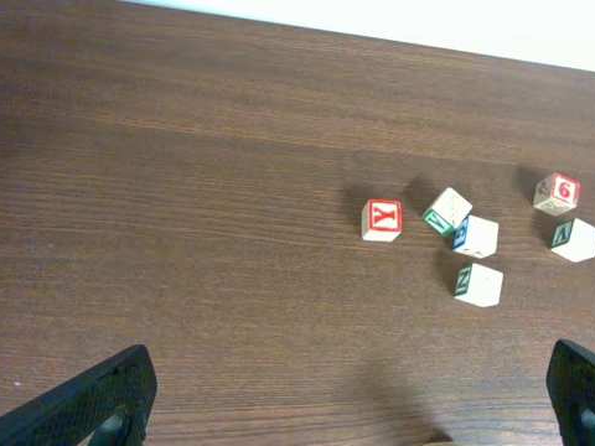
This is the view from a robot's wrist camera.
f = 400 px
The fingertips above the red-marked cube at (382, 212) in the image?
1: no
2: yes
1

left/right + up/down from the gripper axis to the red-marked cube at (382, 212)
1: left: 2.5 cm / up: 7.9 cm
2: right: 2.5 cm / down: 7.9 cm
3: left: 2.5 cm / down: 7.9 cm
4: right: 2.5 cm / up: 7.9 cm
2

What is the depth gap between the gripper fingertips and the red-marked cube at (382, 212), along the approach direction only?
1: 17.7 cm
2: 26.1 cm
2

